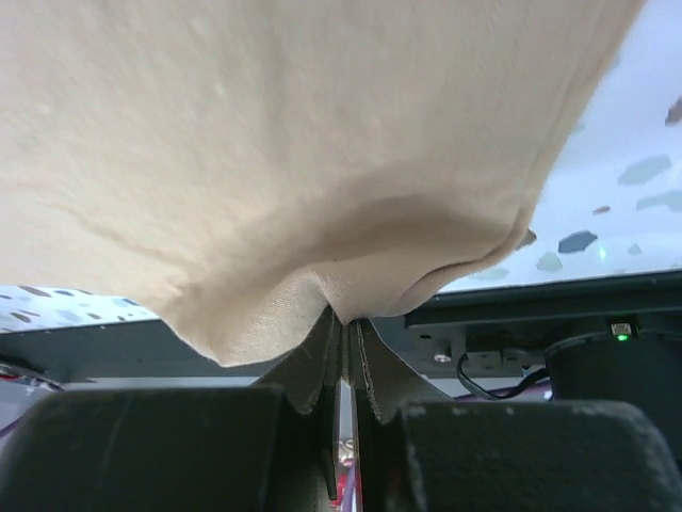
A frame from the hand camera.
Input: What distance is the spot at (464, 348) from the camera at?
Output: Roughly 24.7 cm from the viewpoint.
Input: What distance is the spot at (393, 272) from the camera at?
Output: Roughly 14.6 cm from the viewpoint.
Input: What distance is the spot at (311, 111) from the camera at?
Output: Roughly 11.9 cm from the viewpoint.
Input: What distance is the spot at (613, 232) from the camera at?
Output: Roughly 15.2 cm from the viewpoint.
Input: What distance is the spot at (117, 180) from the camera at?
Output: Roughly 15.7 cm from the viewpoint.
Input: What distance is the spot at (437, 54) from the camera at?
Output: Roughly 10.0 cm from the viewpoint.
